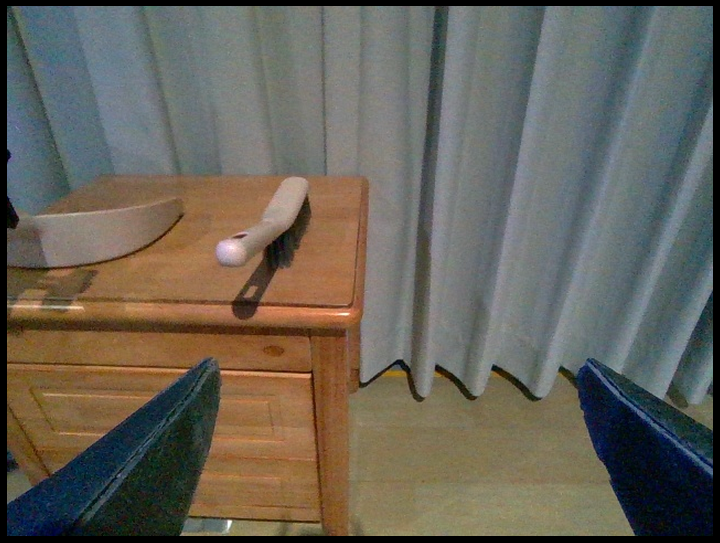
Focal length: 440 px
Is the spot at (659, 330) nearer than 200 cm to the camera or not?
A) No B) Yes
B)
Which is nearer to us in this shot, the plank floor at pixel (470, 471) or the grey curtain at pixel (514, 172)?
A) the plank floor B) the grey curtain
B)
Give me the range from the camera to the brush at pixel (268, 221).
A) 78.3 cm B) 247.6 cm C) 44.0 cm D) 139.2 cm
C)
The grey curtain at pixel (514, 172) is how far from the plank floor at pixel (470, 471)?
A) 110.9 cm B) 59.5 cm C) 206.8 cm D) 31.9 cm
B)
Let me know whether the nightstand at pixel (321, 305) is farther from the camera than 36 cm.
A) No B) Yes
B)
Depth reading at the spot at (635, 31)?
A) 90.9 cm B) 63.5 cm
B)
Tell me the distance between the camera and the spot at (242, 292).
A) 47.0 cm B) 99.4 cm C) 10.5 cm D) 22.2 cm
A)
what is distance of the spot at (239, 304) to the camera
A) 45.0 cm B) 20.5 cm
A)
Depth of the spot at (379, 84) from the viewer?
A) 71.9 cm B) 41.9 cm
A)
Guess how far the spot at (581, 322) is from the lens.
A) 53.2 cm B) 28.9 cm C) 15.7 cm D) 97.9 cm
D)
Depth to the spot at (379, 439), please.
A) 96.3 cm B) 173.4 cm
A)
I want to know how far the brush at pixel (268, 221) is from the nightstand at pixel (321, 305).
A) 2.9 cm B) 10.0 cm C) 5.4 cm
B)
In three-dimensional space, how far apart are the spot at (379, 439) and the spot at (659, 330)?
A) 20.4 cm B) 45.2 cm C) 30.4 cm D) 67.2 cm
D)
